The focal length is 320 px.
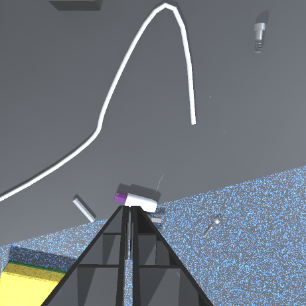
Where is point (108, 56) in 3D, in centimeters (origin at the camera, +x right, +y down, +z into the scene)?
(-5.5, -11.8, 39.2)

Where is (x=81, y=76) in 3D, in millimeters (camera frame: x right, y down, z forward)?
(-88, -95, 395)

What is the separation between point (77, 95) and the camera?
15.74 inches

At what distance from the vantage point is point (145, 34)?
389mm

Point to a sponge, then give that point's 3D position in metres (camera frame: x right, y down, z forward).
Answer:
(26, 286), at (-0.169, 0.178, 0.421)

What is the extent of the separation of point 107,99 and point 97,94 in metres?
0.01

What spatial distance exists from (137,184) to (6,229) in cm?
19.1

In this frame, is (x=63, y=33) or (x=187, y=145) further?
(x=187, y=145)

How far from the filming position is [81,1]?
13.10 inches

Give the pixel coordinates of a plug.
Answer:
(136, 200)

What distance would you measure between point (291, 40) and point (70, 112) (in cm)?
28.8

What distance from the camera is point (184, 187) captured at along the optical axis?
435 mm

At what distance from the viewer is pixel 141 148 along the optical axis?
0.42m

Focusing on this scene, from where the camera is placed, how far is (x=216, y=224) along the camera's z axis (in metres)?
0.45

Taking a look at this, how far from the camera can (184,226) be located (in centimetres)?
44.8

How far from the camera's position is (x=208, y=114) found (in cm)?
41.5

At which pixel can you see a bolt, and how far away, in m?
[211, 227], 0.445 m

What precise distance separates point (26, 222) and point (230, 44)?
1.158 feet
